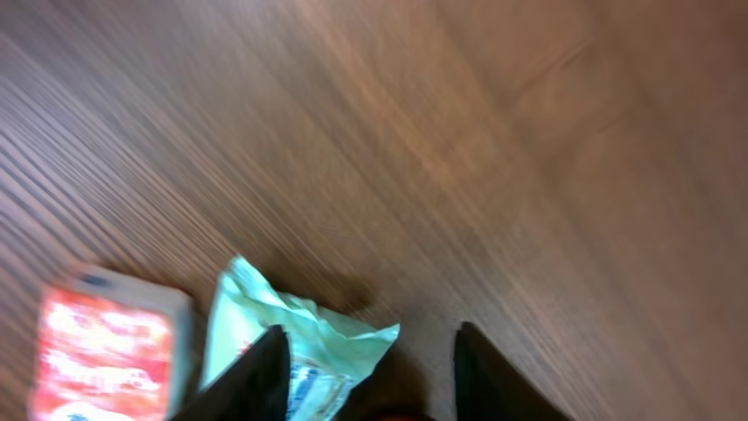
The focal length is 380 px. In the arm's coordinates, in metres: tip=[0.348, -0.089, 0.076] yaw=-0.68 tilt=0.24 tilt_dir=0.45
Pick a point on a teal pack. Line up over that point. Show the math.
Teal pack: at (339, 346)
Spot straight below the gripper: (354, 236)
Gap right in the image ≈ -0.008 m
Gap up in the image ≈ -0.038 m
Image right, in the arm's axes = (cos(yaw), sin(yaw)) = (cos(-0.68), sin(-0.68)) = (0.778, -0.629)
Image up, in the arm's axes = (-sin(yaw), cos(yaw)) = (0.629, 0.778)
Move = gap right × image right + gap up × image up = -0.008 × (0.778, -0.629) + (-0.038) × (0.629, 0.778) = (-0.030, -0.025) m
New position = tip + move = (0.348, -0.089) + (-0.030, -0.025) = (0.318, -0.114) m
Length of the move = √((-0.030)² + (-0.025)²) = 0.039 m
Lined up before the move (within 0.02 m)? 0.039 ≥ 0.02, so no
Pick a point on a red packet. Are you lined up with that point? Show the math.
Red packet: at (112, 360)
Spot straight below the gripper: (354, 236)
Gap right in the image ≈ -0.101 m
Gap up in the image ≈ -0.043 m
Image right, in the arm's axes = (cos(yaw), sin(yaw)) = (cos(-0.68), sin(-0.68)) = (0.778, -0.629)
Image up, in the arm's axes = (-sin(yaw), cos(yaw)) = (0.629, 0.778)
Move = gap right × image right + gap up × image up = -0.101 × (0.778, -0.629) + (-0.043) × (0.629, 0.778) = (-0.106, 0.030) m
New position = tip + move = (0.348, -0.089) + (-0.106, 0.030) = (0.242, -0.059) m
Length of the move = √((-0.106)² + 0.030²) = 0.110 m
Lined up (within 0.02 m)? 0.110 ≥ 0.02, so no
